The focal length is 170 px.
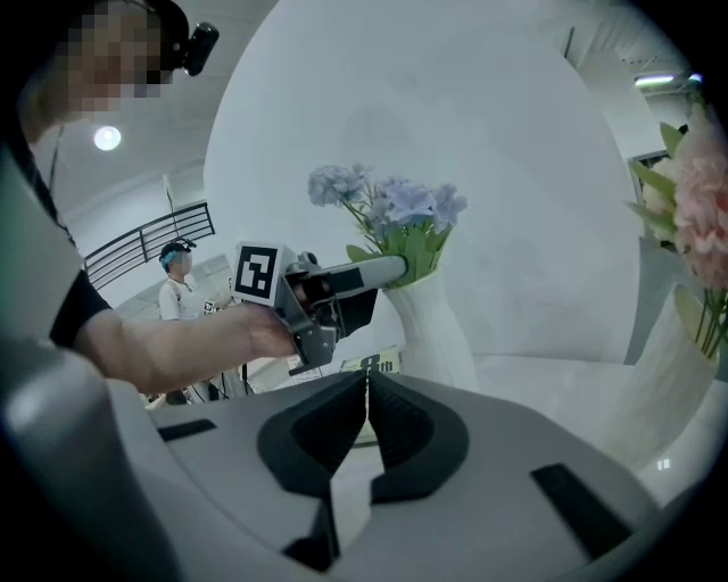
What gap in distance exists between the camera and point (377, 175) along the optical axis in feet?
1.026

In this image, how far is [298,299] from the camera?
171 millimetres

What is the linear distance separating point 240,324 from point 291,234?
55.4 cm

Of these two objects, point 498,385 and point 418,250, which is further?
point 498,385

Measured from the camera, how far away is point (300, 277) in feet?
0.552

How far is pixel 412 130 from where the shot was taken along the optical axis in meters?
0.229

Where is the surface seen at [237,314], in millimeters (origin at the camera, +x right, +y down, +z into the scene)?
(-145, 33, 165)

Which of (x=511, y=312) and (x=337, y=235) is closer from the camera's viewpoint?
(x=511, y=312)

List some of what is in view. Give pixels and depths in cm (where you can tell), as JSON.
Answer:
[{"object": "vase", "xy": [438, 330], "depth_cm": 19.6}, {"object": "blue flowers", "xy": [393, 205]}]

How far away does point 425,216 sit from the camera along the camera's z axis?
16.1 cm

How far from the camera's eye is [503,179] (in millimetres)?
183

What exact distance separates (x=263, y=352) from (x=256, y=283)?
8.4cm

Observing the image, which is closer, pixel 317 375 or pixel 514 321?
pixel 514 321

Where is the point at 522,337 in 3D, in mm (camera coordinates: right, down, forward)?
(288, 96, 242)

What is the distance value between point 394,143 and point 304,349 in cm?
36.4

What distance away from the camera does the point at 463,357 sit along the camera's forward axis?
0.667 feet

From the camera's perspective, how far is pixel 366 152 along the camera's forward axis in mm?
301

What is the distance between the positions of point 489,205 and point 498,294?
0.495 ft
